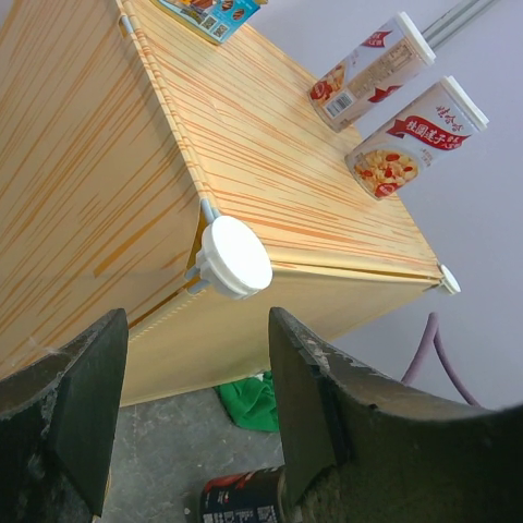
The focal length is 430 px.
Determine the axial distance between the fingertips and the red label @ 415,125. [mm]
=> around 283mm
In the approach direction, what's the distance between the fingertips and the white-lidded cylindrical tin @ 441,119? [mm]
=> around 276mm
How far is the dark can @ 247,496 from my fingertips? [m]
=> around 0.349m
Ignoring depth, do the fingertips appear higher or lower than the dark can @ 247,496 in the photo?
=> higher
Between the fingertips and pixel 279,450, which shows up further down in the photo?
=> pixel 279,450
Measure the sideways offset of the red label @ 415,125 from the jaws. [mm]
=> right by 213mm
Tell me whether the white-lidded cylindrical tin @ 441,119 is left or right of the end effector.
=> right
